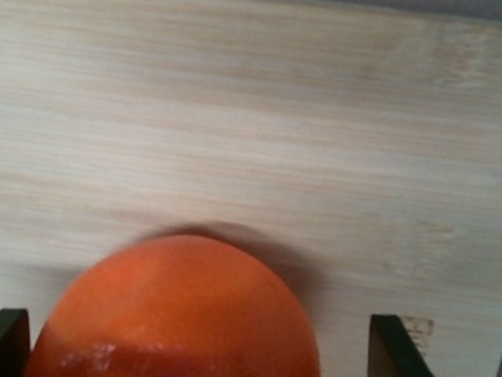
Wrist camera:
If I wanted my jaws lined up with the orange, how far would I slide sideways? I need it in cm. left: 0.4 centimetres
